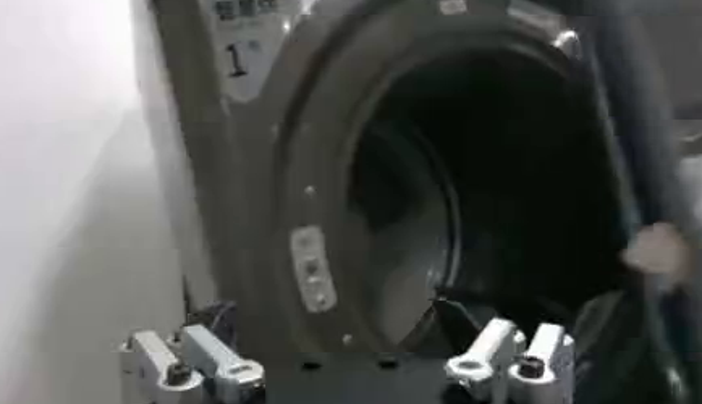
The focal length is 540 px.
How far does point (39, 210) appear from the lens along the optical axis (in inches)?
46.82

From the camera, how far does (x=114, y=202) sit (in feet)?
4.10

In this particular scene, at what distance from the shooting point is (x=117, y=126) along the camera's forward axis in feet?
4.18

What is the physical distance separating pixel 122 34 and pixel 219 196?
38.49 inches

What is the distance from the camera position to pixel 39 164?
119.9 centimetres

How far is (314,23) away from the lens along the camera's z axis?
0.57 meters

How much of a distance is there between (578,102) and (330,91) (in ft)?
1.04

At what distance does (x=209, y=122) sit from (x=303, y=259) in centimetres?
17.1

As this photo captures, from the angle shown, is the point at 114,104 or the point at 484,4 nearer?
the point at 484,4

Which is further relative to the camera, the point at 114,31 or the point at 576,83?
the point at 114,31

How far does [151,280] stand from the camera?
1258 millimetres

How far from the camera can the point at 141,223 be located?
4.153 feet

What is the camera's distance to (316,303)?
1.820 ft

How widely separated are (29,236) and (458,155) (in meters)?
1.00

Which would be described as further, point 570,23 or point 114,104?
point 114,104

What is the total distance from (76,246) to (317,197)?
89.2cm

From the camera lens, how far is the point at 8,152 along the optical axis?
1176 mm

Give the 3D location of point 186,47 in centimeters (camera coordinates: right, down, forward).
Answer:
(-17.1, -16.0, 54.0)

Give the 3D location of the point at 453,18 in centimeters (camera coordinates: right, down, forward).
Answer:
(11.8, -21.4, 62.5)

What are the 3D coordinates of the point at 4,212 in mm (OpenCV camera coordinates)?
(-789, 24, 1161)

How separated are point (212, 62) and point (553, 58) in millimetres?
407
